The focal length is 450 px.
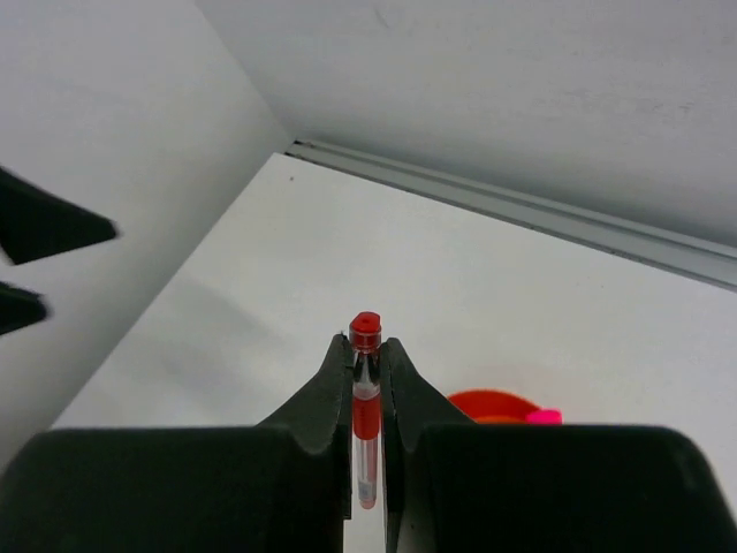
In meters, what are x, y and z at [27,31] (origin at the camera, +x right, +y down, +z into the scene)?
(-0.450, -0.322, 0.579)

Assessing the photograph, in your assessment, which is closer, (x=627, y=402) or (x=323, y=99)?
(x=627, y=402)

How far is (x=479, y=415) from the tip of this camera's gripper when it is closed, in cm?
25.9

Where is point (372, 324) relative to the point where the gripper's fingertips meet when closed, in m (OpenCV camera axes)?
(0.002, -0.010, -0.019)

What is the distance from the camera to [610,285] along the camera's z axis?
1.508 ft

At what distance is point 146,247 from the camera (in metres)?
0.792

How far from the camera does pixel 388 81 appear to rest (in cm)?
58.4

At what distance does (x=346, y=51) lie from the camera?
1.923ft

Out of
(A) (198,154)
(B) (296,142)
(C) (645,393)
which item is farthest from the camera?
(B) (296,142)

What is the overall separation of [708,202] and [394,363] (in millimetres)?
465

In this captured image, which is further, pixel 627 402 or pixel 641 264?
pixel 641 264

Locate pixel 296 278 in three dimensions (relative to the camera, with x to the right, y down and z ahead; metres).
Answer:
(-0.112, -0.006, 0.635)

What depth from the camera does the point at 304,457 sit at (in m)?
0.045

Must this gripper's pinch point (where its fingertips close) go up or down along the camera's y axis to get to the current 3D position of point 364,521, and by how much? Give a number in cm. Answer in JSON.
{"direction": "down", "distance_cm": 21.1}

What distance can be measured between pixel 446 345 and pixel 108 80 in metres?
0.620

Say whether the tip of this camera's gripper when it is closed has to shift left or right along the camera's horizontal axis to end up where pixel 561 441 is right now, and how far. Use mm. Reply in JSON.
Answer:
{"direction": "right", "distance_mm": 17}

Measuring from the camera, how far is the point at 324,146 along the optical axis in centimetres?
80.6

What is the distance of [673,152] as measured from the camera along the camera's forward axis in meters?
0.419

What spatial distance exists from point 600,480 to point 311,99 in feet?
2.575

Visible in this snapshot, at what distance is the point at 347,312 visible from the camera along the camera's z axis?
57.1 centimetres

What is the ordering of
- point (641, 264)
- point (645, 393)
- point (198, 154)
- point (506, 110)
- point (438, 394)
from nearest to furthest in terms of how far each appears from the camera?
1. point (438, 394)
2. point (645, 393)
3. point (641, 264)
4. point (506, 110)
5. point (198, 154)

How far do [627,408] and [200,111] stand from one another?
76.5 cm

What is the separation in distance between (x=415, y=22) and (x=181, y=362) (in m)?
0.528

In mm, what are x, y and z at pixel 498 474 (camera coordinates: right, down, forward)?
(9, 14, 33)

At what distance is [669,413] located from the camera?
38.4cm

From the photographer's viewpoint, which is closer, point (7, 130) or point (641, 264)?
point (641, 264)

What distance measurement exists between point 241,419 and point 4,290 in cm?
38.1
